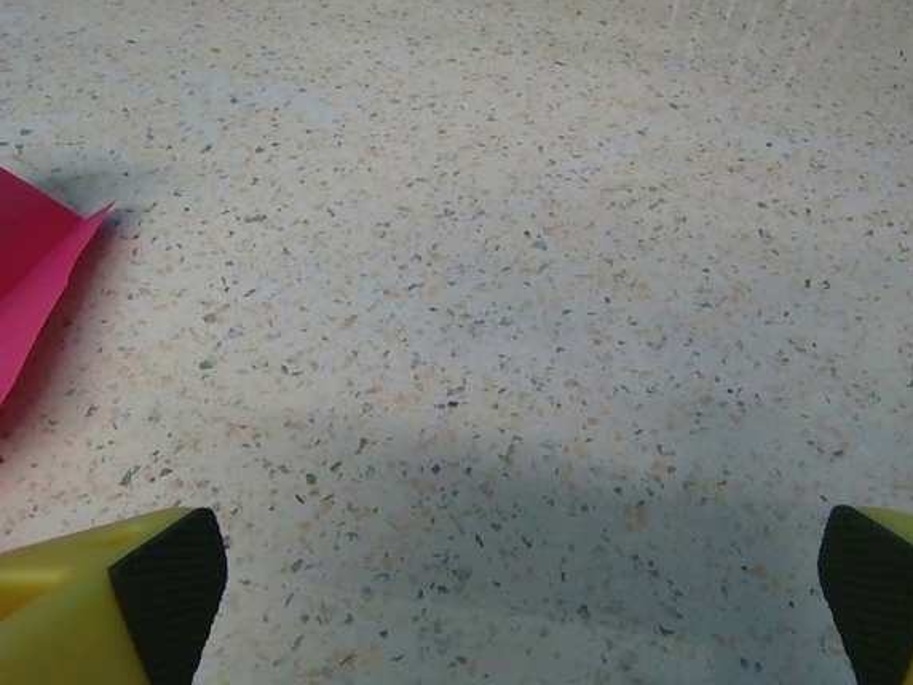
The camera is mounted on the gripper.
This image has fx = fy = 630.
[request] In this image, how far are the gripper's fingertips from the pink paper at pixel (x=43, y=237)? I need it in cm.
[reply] About 20 centimeters from the pink paper at pixel (x=43, y=237).
